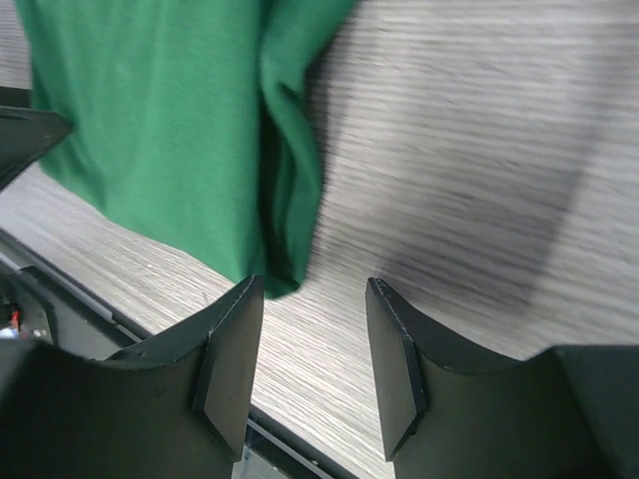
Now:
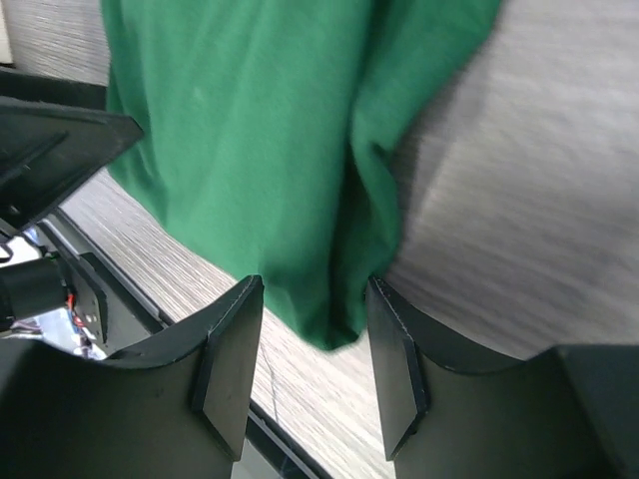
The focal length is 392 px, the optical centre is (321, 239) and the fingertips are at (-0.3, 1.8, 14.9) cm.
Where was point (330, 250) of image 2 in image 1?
[258, 199]
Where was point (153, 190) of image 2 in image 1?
[89, 178]
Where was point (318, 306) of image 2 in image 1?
[256, 257]
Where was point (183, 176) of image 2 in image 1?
[116, 156]
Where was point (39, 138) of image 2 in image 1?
out of view
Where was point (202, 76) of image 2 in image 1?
[122, 49]
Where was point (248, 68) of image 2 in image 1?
[162, 28]
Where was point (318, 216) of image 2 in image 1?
[242, 163]
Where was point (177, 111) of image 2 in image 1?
[103, 92]
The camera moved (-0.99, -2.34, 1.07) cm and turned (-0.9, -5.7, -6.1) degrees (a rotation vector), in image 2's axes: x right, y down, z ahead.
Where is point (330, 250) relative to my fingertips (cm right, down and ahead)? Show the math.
In image 1: (258, 199)
Lens distortion: small
Without the rotation = (258, 199) rotated by (0.9, 5.7, 6.1) degrees = (302, 189)
Shift in y = 189 - 250 = -61 px
Pixels from centre = 189 - 239 = -50 px
Depth = (focal length × move down - pixels from centre × move ahead) / shift = (392 × (-2.34) - (-50) × 1.07) / (-61) = (-917.28 - (-53.5)) / (-61) = -863.78 / (-61) = 14.2 cm
Right of the camera = (x - centre x) × depth / focal length = (330 - 321) × 14.2 / 392 = 0.3 cm
Down from the camera = (y - centre y) × depth / focal length = (250 - 239) × 14.2 / 392 = 0.4 cm
Offset = (right, down, depth) - fingertips = (0.3, 0.4, 14.2) - (-0.3, 1.8, 14.9) = (0.6, -1.4, -0.7) cm
Between the fingers? maybe
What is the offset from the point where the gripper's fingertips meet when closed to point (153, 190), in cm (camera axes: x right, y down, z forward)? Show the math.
In image 1: (89, 178)
Lens distortion: small
Without the rotation = (89, 178) rotated by (0.9, 5.7, 6.1) degrees = (146, 154)
Shift in y = 154 - 190 = -36 px
Pixels from centre = 154 - 239 = -85 px
Depth = (focal length × move down - pixels from centre × move ahead) / shift = (392 × (-2.34) - (-85) × 1.07) / (-36) = (-917.28 - (-90.95)) / (-36) = -826.33 / (-36) = 23.0 cm
Right of the camera = (x - centre x) × depth / focal length = (153 - 321) × 23.0 / 392 = -9.9 cm
Down from the camera = (y - centre y) × depth / focal length = (190 - 239) × 23.0 / 392 = -2.9 cm
Offset = (right, down, depth) - fingertips = (-9.9, -2.9, 23.0) - (-0.3, 1.8, 14.9) = (-9.6, -4.7, 8.1) cm
Between the fingers? no
